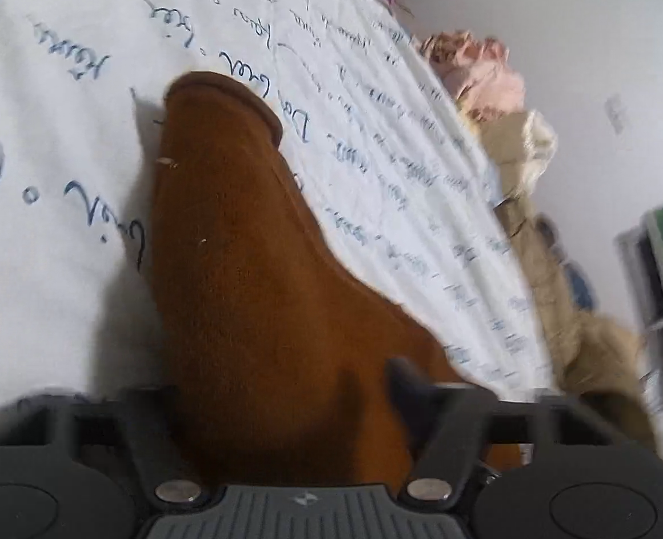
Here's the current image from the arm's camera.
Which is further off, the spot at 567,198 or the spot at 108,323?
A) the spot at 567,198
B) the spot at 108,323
A
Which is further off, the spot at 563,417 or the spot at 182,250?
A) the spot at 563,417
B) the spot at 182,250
B
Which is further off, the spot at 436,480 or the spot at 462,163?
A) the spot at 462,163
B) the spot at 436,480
A
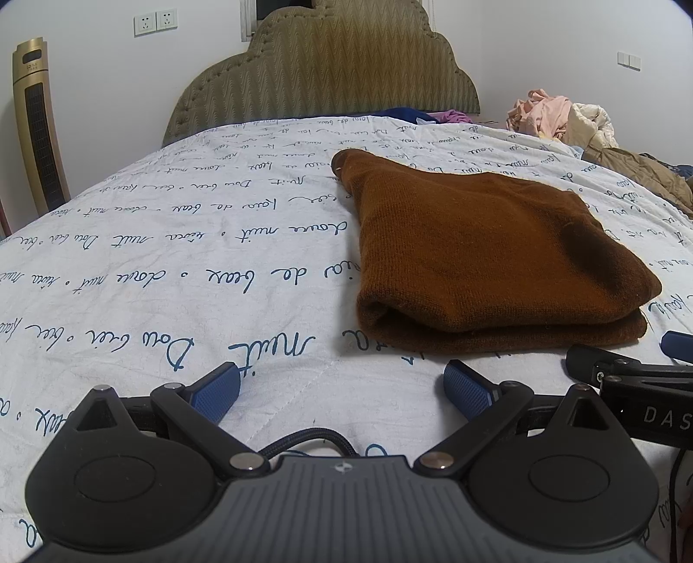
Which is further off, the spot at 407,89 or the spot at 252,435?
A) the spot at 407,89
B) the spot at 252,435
A
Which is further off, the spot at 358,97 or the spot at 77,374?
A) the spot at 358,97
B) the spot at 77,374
A
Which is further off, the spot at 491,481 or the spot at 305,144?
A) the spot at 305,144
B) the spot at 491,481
A
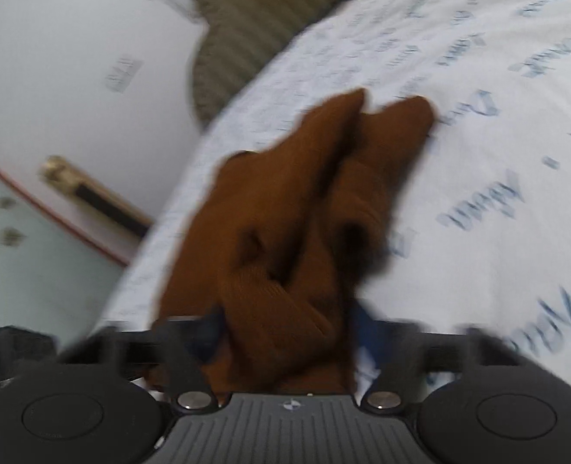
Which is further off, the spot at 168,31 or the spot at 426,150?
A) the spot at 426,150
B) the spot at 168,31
B
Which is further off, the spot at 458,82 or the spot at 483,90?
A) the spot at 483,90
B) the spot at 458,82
B
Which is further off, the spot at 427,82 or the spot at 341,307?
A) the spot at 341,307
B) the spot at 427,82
B
